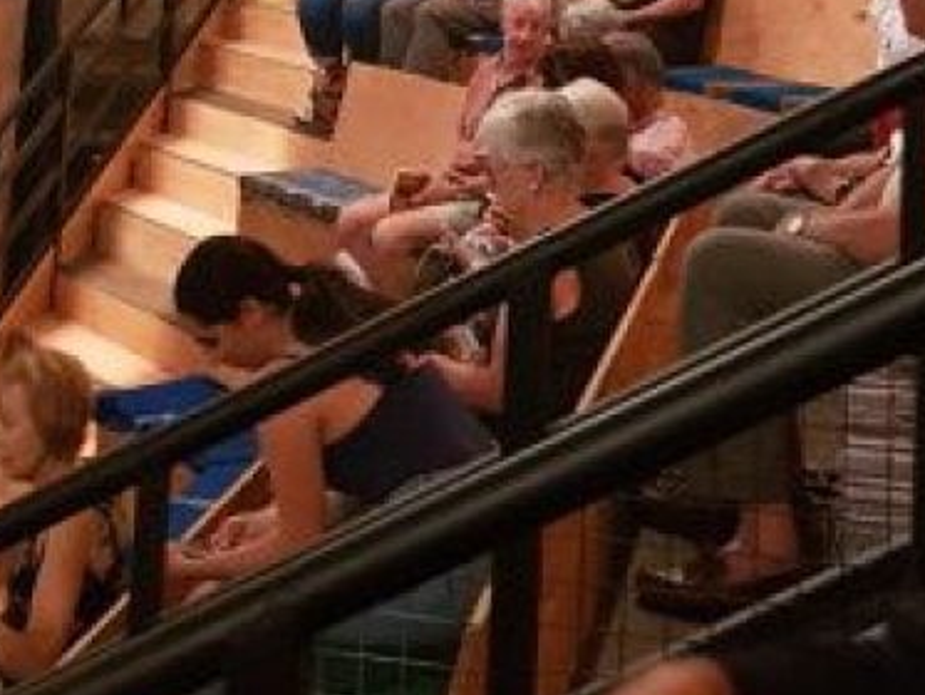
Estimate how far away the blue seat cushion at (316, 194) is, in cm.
531.6
